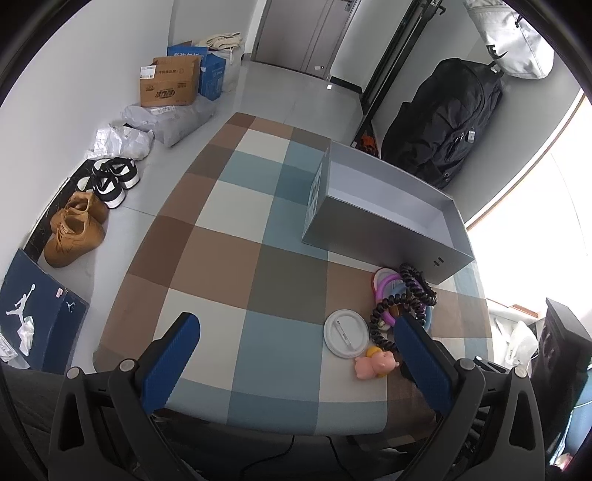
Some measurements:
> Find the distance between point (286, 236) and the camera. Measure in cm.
21.5 cm
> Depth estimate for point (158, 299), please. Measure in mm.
149 mm
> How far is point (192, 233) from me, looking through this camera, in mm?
186 mm
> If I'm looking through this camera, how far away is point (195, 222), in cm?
19.2 cm
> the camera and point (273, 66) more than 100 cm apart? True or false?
True
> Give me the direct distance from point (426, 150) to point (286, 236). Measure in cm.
48.4 cm
